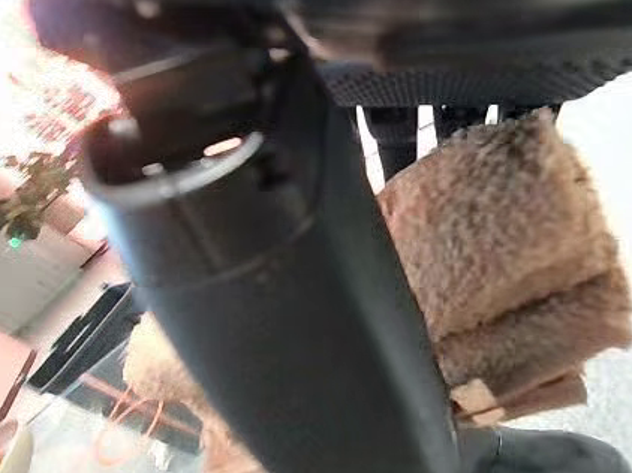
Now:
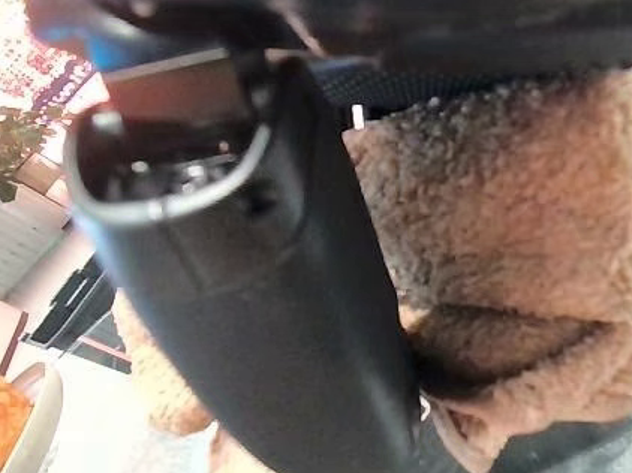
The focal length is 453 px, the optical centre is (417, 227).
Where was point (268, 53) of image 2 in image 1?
on the gripper
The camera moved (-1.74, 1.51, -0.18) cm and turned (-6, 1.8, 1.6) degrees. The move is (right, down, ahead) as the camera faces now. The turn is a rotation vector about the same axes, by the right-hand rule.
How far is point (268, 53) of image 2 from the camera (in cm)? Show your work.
In image 1: it moves with the camera, so can't triangulate
Estimated depth ≈ 5.9 cm
